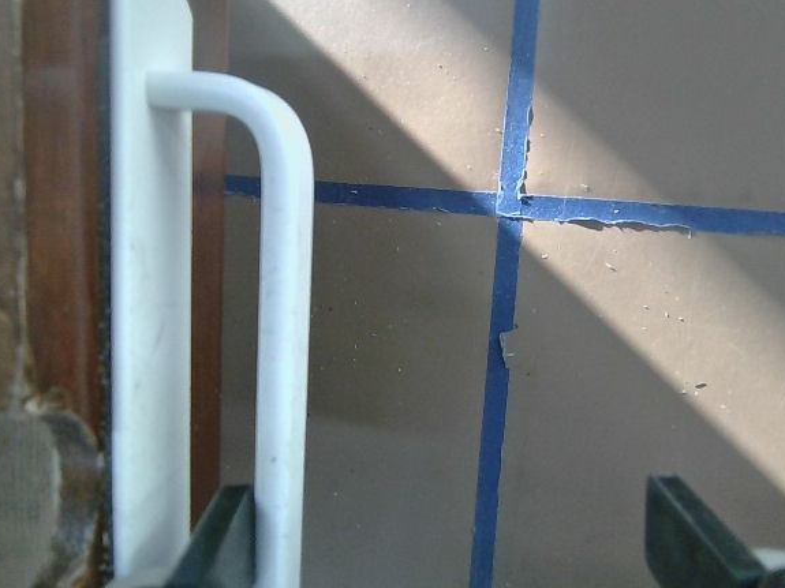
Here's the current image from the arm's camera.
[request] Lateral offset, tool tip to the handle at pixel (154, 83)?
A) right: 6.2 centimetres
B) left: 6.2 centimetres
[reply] B
